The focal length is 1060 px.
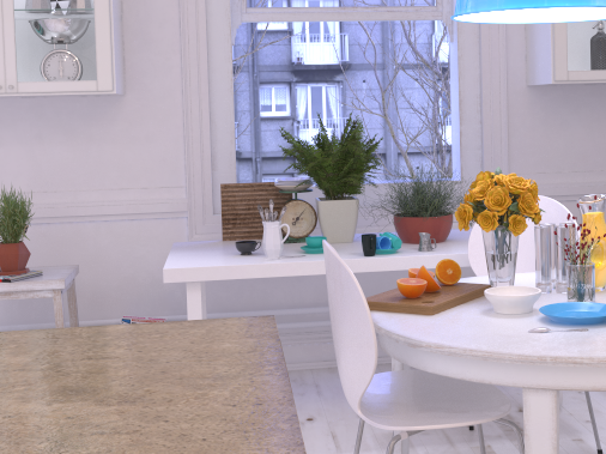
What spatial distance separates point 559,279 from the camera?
2.90 meters

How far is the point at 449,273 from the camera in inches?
117

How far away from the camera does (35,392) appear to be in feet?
4.22

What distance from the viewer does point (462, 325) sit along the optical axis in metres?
2.55

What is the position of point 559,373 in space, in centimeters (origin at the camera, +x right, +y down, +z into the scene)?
(54, 31, 222)

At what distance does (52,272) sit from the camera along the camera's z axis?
436 cm

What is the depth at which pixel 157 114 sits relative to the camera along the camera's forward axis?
4.69 m

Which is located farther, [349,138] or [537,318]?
[349,138]

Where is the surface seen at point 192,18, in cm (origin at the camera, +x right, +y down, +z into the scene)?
(-48, -91, 465)

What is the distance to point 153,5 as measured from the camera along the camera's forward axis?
4.64 meters

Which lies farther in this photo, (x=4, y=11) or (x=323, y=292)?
(x=323, y=292)

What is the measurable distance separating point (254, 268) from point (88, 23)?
1.25 m

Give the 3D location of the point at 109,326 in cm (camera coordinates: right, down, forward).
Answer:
(-29, 15, 165)

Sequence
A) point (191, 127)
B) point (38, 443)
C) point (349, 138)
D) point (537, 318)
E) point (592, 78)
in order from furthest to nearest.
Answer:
point (191, 127)
point (592, 78)
point (349, 138)
point (537, 318)
point (38, 443)

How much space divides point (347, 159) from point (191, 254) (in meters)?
0.71

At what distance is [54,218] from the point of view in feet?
15.4

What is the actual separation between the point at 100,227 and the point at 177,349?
11.0 feet

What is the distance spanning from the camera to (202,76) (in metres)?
4.69

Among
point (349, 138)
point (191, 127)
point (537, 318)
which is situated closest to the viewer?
point (537, 318)

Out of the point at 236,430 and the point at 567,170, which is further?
the point at 567,170

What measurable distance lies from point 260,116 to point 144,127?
3396 mm

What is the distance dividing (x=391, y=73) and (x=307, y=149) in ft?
13.5

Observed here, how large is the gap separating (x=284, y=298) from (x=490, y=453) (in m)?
1.53
